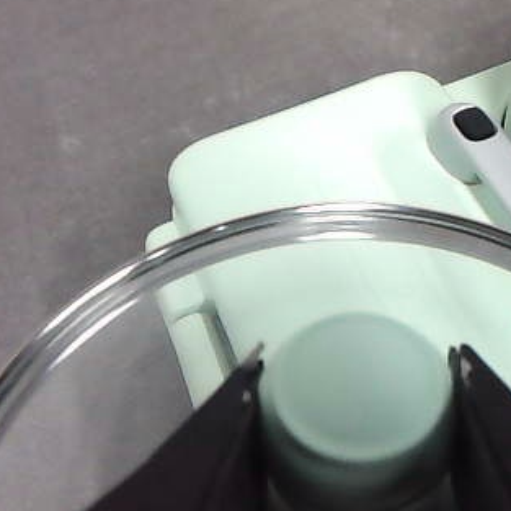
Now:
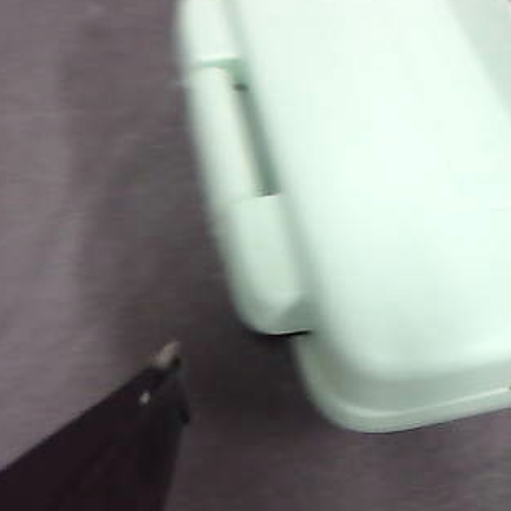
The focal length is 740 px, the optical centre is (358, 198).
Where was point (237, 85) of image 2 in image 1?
[212, 317]
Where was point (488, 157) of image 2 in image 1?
hidden
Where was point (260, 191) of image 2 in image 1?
hidden
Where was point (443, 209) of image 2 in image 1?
hidden
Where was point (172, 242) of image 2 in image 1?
hidden
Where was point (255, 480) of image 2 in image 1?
out of view
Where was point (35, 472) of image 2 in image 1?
on the gripper
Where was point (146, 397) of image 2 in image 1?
on the gripper
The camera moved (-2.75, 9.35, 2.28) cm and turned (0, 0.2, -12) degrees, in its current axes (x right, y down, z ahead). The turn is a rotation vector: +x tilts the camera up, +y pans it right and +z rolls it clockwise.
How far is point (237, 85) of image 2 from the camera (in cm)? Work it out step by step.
In image 1: (212, 317)
Lens distortion: small
With the camera's turn undone = (212, 317) rotated by (0, -0.2, 12) degrees = (188, 284)
Parallax in y = 284 − 85 = 199 px
Pixels from centre = 284 − 198 = 86 px
Depth = (focal length × move down − pixels from centre × move ahead) / parallax = (740 × 9.35 − 86 × 2.28) / 199 = (6919 − 196.08) / 199 = 6722.92 / 199 = 33.8 cm
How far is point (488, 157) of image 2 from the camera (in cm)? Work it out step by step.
In image 1: hidden, so can't triangulate
Estimated depth ≈ 30.1 cm
